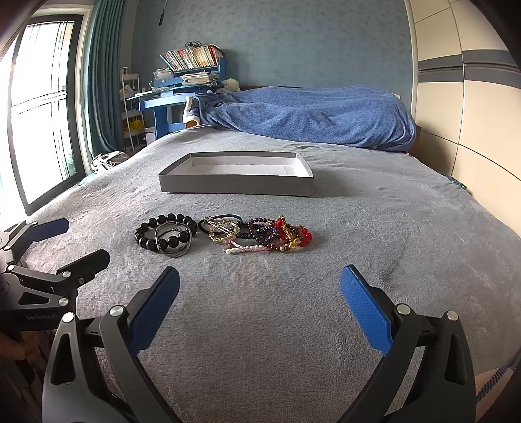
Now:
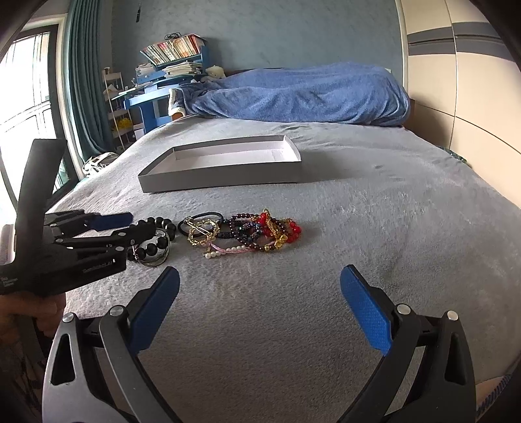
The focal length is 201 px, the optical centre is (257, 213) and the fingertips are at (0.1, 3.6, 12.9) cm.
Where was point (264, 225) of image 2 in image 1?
[280, 230]
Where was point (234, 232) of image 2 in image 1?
[252, 233]
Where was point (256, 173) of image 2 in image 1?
[270, 185]
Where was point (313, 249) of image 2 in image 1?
[322, 252]
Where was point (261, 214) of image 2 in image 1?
[277, 220]
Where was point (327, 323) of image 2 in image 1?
[334, 312]
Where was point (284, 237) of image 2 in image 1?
[297, 241]
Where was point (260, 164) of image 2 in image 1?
[273, 177]
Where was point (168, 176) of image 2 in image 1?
[187, 179]
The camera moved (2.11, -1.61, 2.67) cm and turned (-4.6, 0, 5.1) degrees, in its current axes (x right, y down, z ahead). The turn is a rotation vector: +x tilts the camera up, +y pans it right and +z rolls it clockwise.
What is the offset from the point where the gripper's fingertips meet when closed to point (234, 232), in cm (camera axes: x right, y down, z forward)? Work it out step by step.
Same point in image 1: (252, 233)
Lens distortion: small
With the camera's turn undone = (252, 233) rotated by (4.6, 0, -5.1) degrees = (253, 217)
Parallax in x = 253 - 234 = 19 px
Pixels from centre = 253 - 257 = -4 px
Depth = (focal length * move right - pixels from centre * move ahead) / parallax = (201 * 2.11 - (-4) * 2.67) / 19 = (424.11 - (-10.68)) / 19 = 434.79 / 19 = 22.9 cm
Right of the camera = (x - centre x) * depth / focal length = (234 - 257) * 22.9 / 201 = -2.6 cm
Down from the camera = (y - centre y) * depth / focal length = (232 - 213) * 22.9 / 201 = 2.2 cm
Offset = (right, down, depth) - fingertips = (-2.6, 2.2, 22.9) - (0.1, 3.6, 12.9) = (-2.7, -1.4, 10.0) cm
Between the fingers? no
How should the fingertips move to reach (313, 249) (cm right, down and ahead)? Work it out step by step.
Same point in image 1: (322, 252)
Lens distortion: small
With the camera's turn undone = (322, 252) rotated by (4.6, 0, -5.1) degrees = (324, 230)
Parallax in y = 230 - 249 = -19 px
Pixels from centre = 230 - 213 = 17 px
Depth = (focal length * move down - pixels from centre * move ahead) / parallax = (201 * (-1.61) - 17 * 2.67) / (-19) = (-323.61 - 45.39) / (-19) = -369 / (-19) = 19.4 cm
Right of the camera: about 5.6 cm
Down from the camera: about 3.5 cm
Offset = (right, down, depth) - fingertips = (5.6, 3.5, 19.4) - (0.1, 3.6, 12.9) = (5.5, -0.1, 6.5) cm
Between the fingers? no
